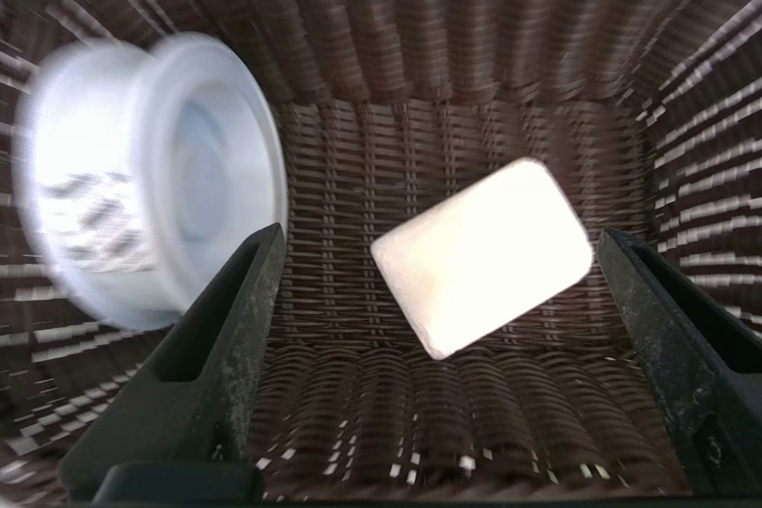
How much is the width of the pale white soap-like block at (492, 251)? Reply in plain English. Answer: Width-wise, the pale white soap-like block at (492, 251) comes in at 6 centimetres.
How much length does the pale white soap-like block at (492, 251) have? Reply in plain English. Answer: At full length, the pale white soap-like block at (492, 251) measures close to 9 centimetres.
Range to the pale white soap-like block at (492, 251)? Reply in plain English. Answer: The image puts the pale white soap-like block at (492, 251) at a depth of 20 centimetres.
